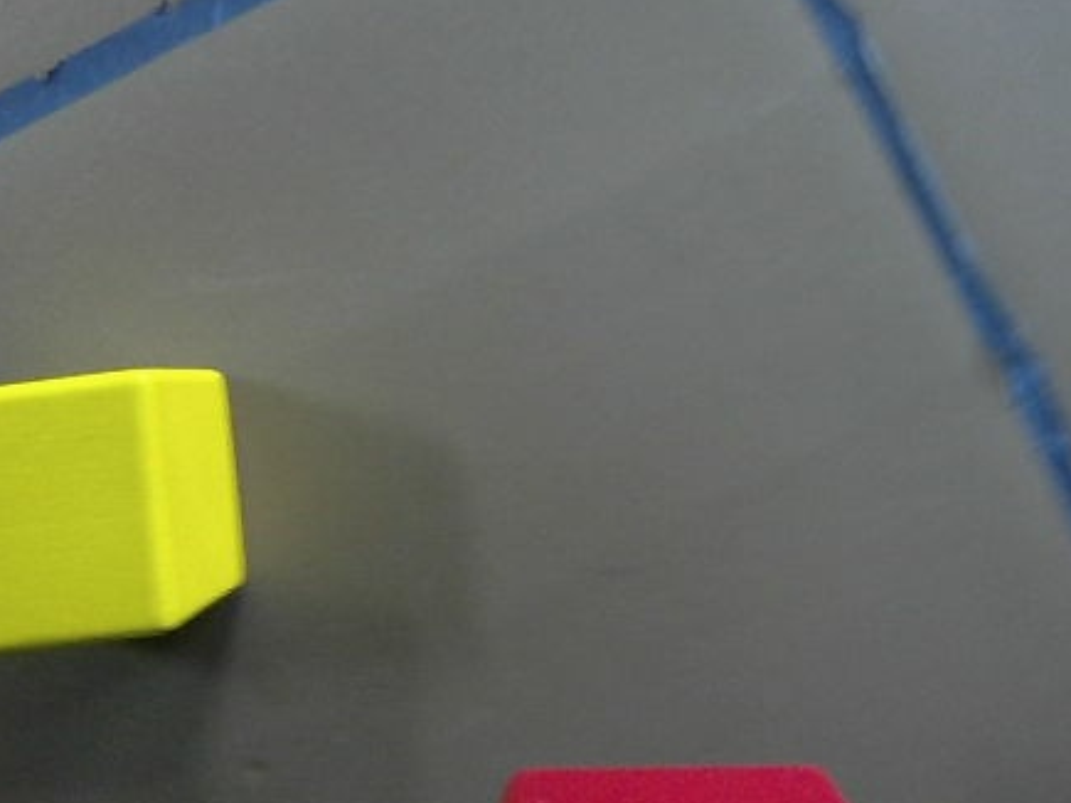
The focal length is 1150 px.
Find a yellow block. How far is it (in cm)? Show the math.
Location: (60, 508)
Opposite edges: (48, 379), (76, 638)
Size in the image = √((76 - 48)² + (638 - 379)²) = 261 px
Real size ≈ 4.8 cm
Distance from the camera = focal length · real size / size in the image = 1150 · 4.8 / 261 = 21.1 cm
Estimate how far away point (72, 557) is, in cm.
20.8
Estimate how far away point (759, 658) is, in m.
0.26
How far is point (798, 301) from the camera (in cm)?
26.5
